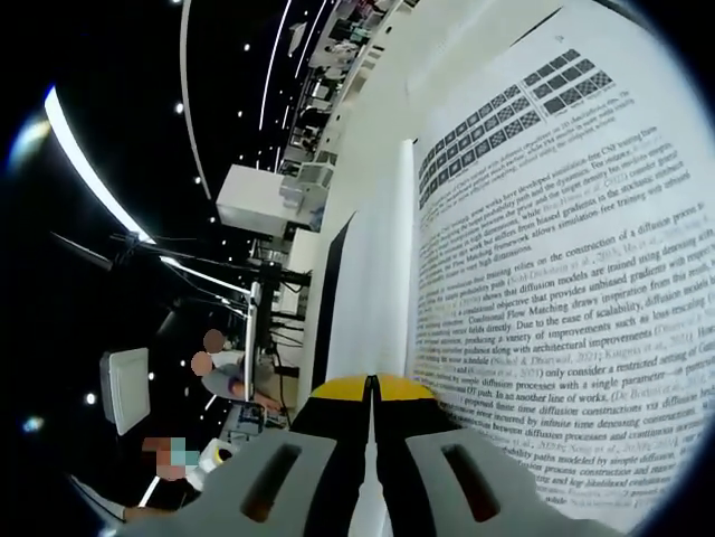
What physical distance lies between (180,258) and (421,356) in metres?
0.566

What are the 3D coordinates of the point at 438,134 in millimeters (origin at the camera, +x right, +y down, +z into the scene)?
(44, -85, 123)

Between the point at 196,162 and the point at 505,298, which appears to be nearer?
the point at 505,298

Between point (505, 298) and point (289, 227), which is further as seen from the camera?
point (289, 227)

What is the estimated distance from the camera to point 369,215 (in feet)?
0.780

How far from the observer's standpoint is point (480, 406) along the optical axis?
6.4cm

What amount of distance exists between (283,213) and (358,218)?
162.64 inches

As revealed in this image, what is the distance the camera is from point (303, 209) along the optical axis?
389.1 centimetres

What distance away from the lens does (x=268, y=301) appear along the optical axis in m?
0.560

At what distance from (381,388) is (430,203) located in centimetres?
9.6

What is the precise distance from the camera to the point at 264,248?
506.5cm

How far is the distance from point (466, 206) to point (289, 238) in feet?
15.444

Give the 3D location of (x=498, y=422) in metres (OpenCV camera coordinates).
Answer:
(0.041, 0.047, 0.055)

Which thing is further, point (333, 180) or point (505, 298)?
point (333, 180)

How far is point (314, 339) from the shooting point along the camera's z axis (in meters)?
0.398

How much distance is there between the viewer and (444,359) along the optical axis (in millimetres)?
87

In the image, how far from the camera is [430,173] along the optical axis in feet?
0.412

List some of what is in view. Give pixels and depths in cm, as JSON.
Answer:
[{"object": "blank sheet", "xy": [374, 280], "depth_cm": 17.9}, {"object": "printed page", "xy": [558, 280], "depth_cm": 5.1}]
